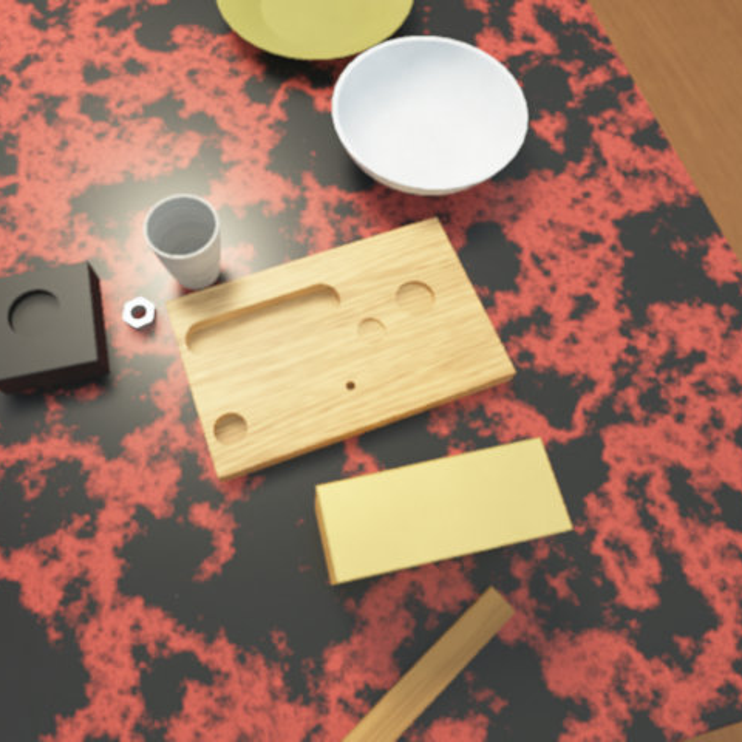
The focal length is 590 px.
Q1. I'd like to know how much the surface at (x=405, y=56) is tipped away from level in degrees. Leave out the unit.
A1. 64

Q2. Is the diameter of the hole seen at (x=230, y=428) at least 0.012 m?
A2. Yes

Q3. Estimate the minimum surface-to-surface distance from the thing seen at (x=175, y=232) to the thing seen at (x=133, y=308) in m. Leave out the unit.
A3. 0.023

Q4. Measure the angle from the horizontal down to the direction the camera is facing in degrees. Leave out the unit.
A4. 69

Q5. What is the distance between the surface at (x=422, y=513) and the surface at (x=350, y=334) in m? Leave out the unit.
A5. 0.147

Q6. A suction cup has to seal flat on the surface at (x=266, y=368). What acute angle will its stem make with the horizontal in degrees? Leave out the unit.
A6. 90

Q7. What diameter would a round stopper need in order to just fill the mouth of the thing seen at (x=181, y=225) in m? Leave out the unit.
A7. 0.044

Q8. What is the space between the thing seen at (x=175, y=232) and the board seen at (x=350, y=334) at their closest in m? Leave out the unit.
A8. 0.006

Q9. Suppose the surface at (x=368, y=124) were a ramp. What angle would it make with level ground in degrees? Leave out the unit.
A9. 34

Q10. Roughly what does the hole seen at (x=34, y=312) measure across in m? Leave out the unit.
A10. 0.034

